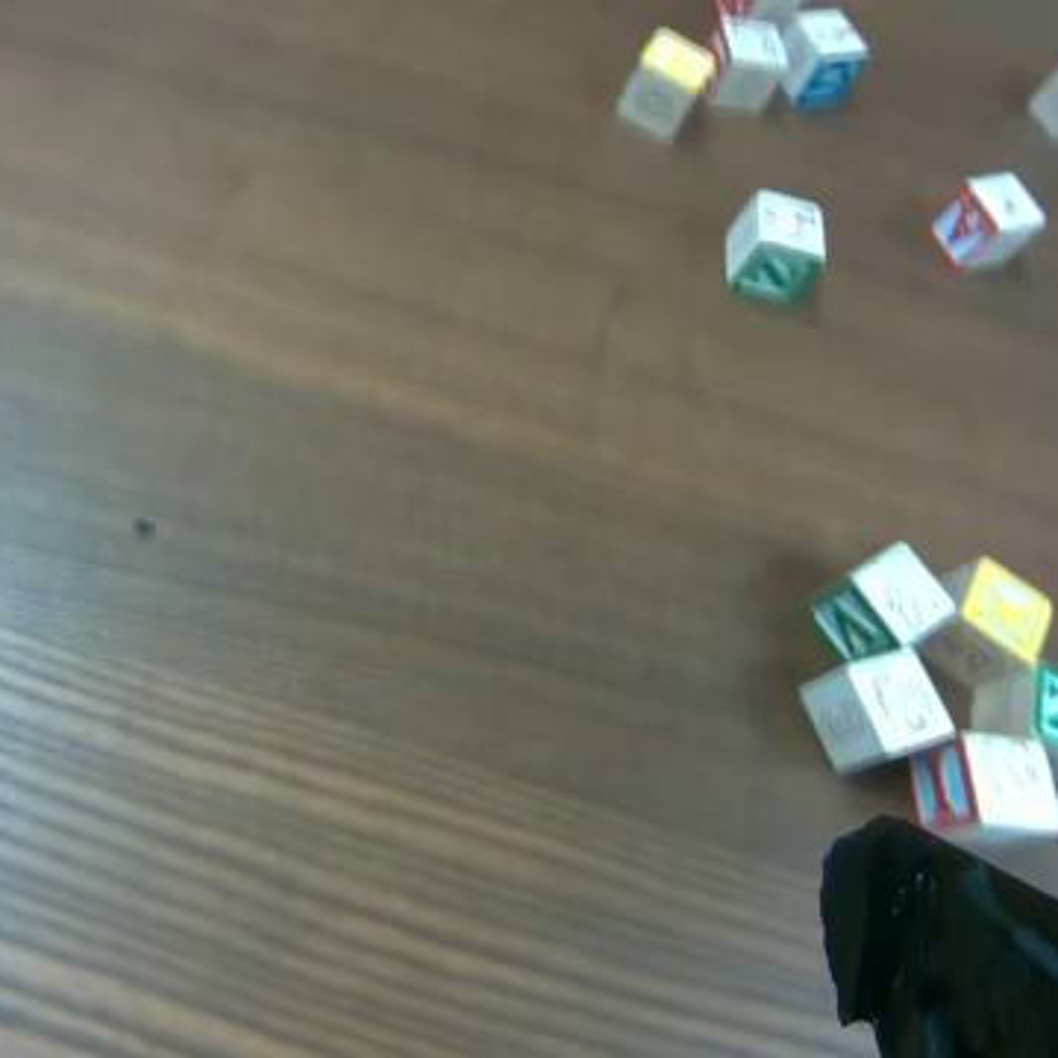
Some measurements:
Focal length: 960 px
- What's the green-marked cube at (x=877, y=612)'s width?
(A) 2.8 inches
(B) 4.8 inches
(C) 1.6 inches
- C
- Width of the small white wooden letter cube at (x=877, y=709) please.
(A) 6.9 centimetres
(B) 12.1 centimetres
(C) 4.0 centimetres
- C
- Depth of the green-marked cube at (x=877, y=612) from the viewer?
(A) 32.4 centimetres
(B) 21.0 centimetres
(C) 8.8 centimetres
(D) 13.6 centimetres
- A
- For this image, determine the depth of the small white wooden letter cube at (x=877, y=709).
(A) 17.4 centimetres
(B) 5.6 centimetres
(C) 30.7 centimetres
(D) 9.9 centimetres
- C
